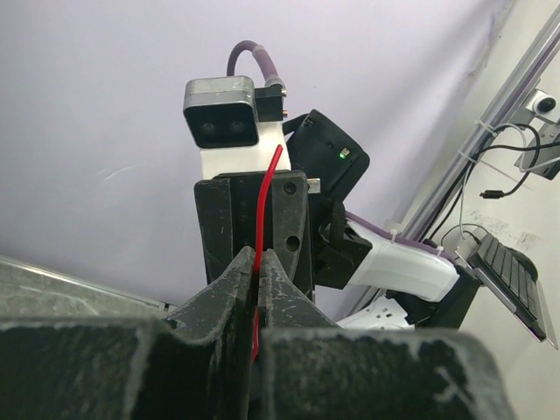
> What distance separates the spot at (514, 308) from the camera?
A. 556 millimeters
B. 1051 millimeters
A
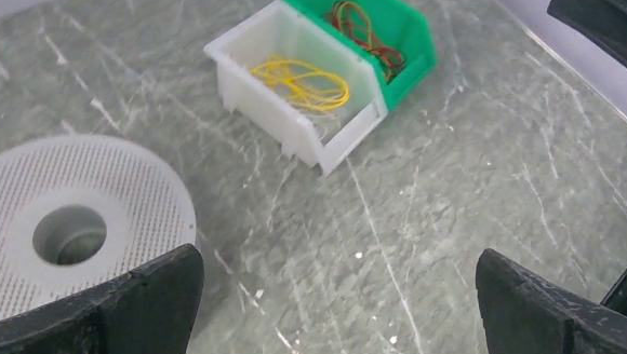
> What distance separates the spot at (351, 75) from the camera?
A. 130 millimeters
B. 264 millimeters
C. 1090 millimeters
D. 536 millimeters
D
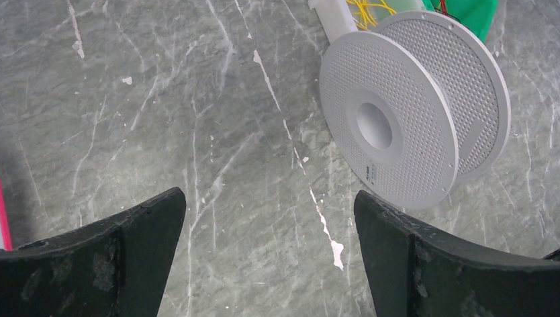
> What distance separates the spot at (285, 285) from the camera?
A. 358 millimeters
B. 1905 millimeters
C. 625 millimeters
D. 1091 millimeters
A
